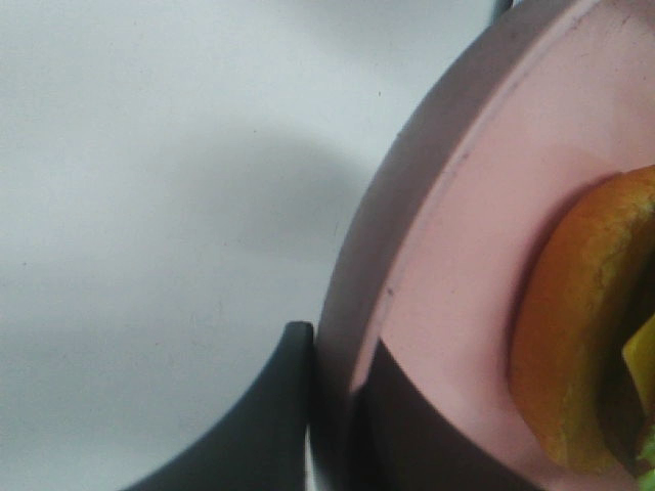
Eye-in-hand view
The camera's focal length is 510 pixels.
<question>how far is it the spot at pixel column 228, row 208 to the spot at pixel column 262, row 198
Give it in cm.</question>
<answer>2.3 centimeters</answer>
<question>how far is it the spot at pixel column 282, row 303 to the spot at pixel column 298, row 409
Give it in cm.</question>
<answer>25.1 centimeters</answer>
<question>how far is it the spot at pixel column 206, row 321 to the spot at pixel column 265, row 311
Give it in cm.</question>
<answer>4.2 centimeters</answer>
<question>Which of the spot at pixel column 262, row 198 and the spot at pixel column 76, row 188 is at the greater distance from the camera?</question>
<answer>The spot at pixel column 262, row 198</answer>
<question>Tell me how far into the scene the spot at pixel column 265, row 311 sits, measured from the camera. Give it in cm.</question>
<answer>32.2 centimeters</answer>
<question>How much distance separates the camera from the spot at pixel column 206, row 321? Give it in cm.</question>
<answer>29.4 centimeters</answer>
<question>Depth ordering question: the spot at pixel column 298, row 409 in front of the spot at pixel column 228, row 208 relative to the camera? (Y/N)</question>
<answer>Y</answer>
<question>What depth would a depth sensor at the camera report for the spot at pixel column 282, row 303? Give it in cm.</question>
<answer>33.1 centimeters</answer>
